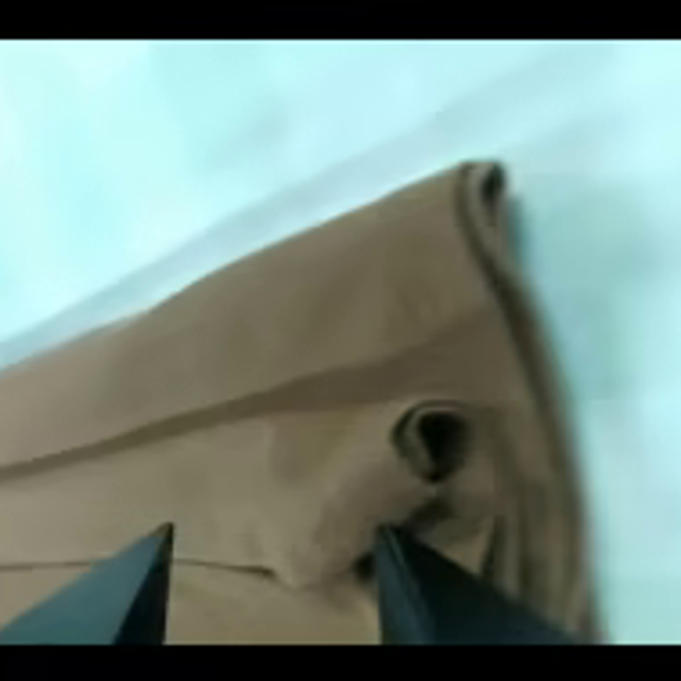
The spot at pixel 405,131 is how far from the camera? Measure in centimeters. 19.1
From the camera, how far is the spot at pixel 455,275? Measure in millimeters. 189
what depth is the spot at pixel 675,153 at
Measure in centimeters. 15.6
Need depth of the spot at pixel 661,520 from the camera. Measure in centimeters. 17.5
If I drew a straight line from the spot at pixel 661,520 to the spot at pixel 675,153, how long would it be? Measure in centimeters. 7.3
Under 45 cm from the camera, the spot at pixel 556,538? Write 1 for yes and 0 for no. 1
